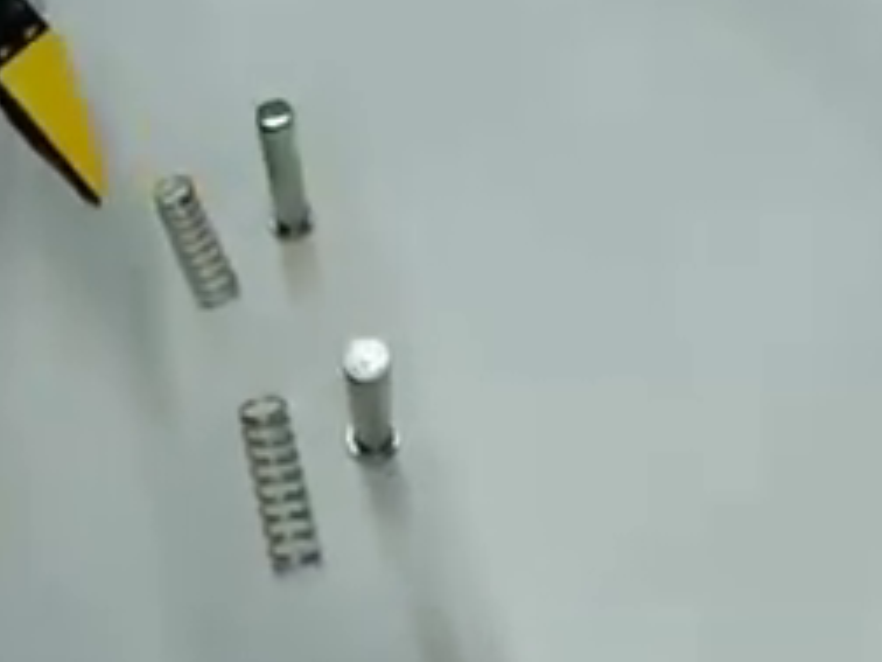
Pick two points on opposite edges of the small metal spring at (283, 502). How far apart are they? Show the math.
Actual span ~ 5.4 cm
Edges: (258, 397), (298, 564)
Span in pixels = sqrt((298 - 258)**2 + (564 - 397)**2) = 172 px
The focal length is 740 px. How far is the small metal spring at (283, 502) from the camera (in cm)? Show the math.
Depth = focal length * actual span / span in pixels = 740 * 5.4 / 172 = 23.2 cm
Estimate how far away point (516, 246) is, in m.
0.258
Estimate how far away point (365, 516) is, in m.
0.220
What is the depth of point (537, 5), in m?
0.313
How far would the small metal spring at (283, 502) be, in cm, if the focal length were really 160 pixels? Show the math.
Depth = focal length * actual span / span in pixels = 160 * 5.4 / 172 = 5.0 cm
